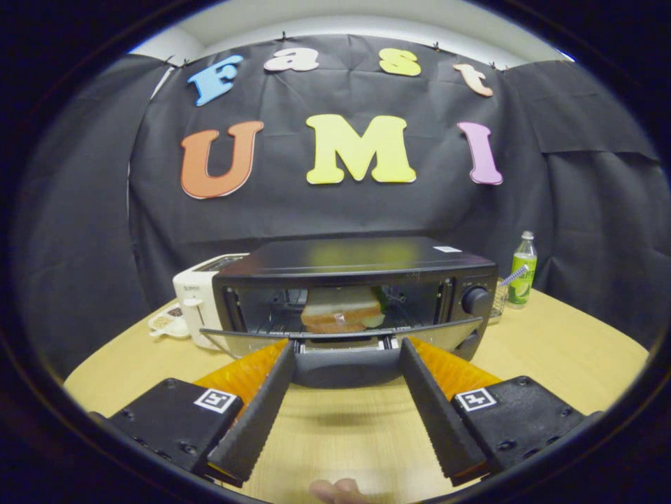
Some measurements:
Distance from camera: which is greater, point (514, 239) or point (432, 415)?
point (514, 239)

What distance is point (384, 208) from the camera at?
approx. 64 centimeters

Distance of point (217, 116) from the lens?
approx. 59 centimeters

depth from camera for point (236, 164)
approx. 60 centimeters

Give me the range from the camera to point (405, 235).
approx. 64 centimeters

Looking at this photo, what's the depth of point (266, 138)?
approx. 61 centimeters

